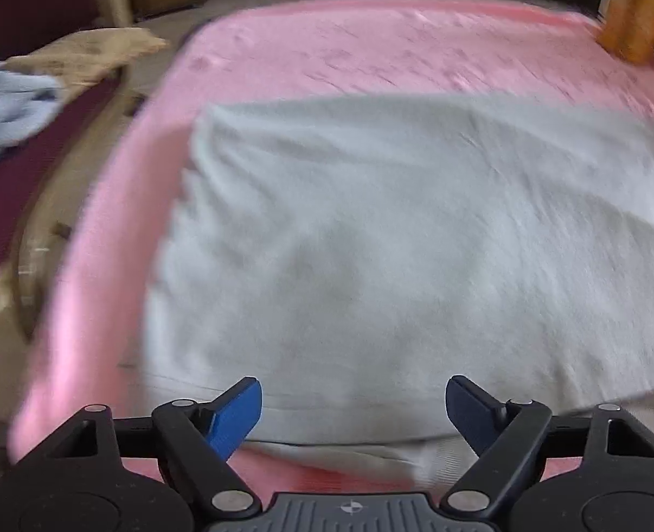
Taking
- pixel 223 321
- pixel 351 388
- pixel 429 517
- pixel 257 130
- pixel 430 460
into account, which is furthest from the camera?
pixel 257 130

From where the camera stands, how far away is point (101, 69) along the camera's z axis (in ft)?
1.003

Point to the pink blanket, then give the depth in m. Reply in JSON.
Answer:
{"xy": [350, 52], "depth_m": 0.370}

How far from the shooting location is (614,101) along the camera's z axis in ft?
1.017

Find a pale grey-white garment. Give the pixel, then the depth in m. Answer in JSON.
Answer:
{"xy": [403, 241], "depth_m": 0.211}

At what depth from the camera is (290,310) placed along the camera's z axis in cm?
19.1

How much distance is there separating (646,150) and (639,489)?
0.330 m

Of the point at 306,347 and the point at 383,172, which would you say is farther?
the point at 383,172

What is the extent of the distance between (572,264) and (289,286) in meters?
0.154

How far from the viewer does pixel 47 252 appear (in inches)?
9.84

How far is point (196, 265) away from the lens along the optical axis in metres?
0.211

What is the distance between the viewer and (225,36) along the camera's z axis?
437mm

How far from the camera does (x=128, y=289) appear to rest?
8.35 inches

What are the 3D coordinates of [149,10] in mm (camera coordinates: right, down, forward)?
(-991, -1408, 1739)

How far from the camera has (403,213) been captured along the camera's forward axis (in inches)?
8.79

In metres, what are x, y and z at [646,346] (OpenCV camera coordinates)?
(0.164, 0.039, 0.157)

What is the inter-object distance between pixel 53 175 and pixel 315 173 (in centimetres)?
21.7

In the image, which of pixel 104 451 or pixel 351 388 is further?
pixel 351 388

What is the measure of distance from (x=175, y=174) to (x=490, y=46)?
0.355m
